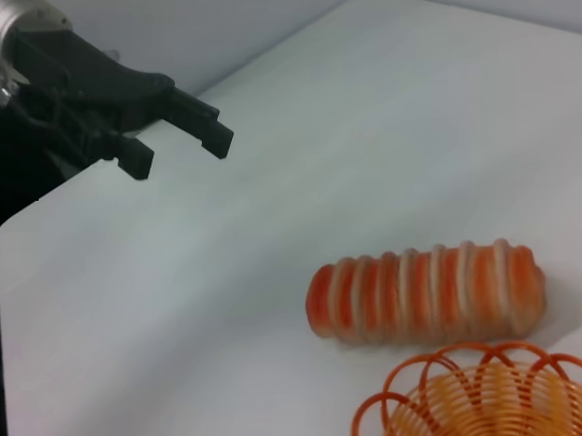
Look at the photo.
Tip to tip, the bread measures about 13.9 cm.
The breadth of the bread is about 5.4 cm.
